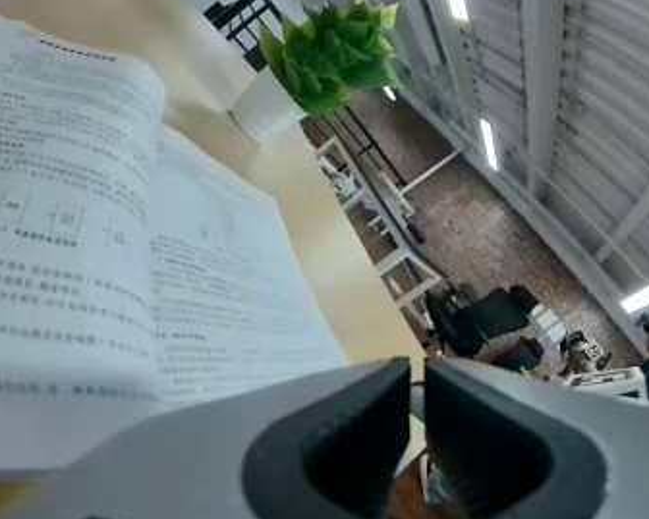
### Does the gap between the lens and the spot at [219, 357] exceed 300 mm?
Nope.

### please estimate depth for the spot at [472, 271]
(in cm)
Roughly 398.2 cm.

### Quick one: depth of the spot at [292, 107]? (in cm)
Roughly 42.7 cm.

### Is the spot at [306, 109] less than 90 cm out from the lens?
Yep.

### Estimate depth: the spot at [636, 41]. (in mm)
Roughly 895 mm.

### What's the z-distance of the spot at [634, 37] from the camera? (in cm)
Roughly 88.9 cm.

